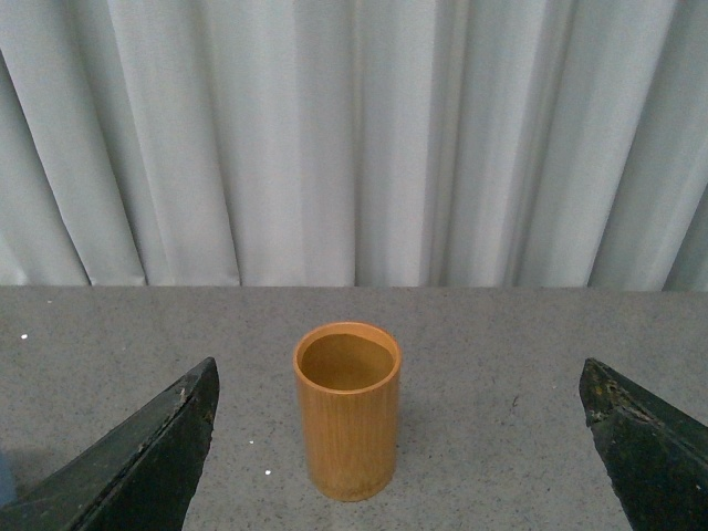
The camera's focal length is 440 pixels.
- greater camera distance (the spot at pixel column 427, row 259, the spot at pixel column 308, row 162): The spot at pixel column 427, row 259
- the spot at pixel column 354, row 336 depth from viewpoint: 15 inches
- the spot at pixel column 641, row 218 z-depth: 25 inches
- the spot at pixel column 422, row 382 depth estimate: 19 inches
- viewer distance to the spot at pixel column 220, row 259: 25 inches
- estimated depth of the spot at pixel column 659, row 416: 3 inches
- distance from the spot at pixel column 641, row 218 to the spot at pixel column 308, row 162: 19 inches
